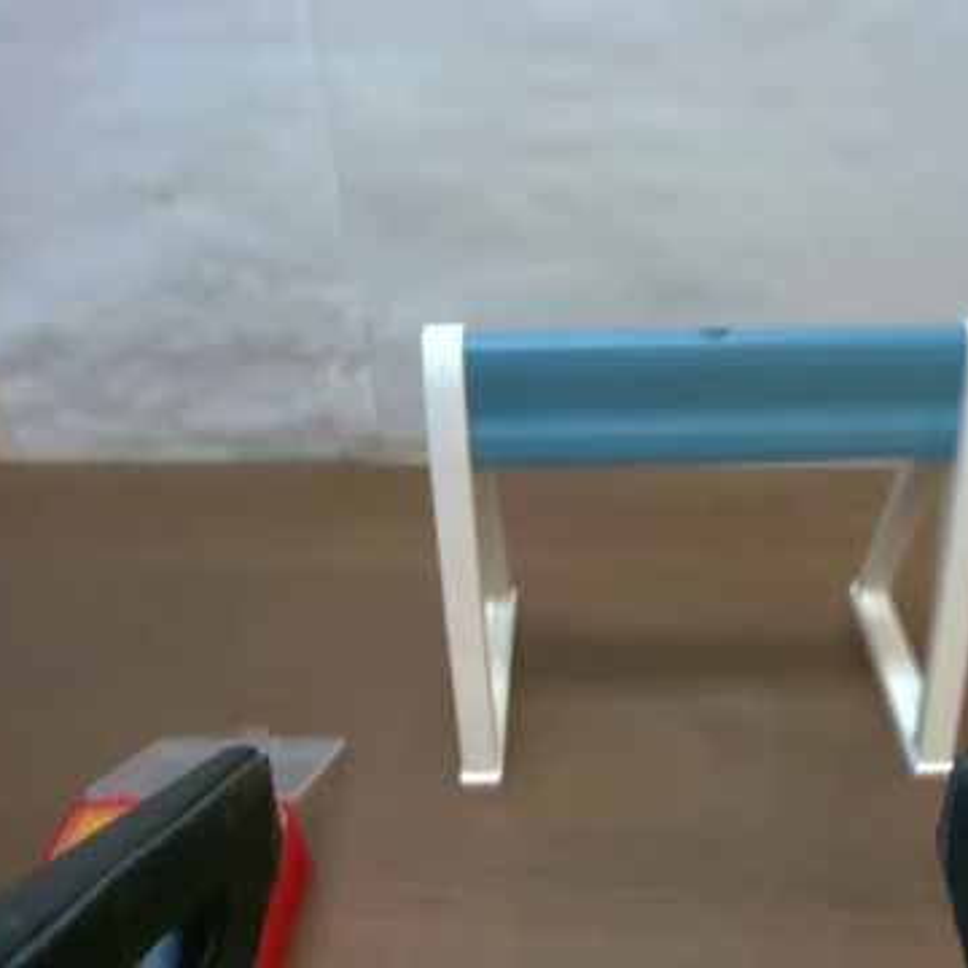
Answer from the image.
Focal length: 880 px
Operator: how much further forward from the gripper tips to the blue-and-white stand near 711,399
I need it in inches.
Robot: 13.8 in
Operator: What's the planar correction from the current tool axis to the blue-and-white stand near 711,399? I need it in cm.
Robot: Right by 4.6 cm, down by 10.0 cm
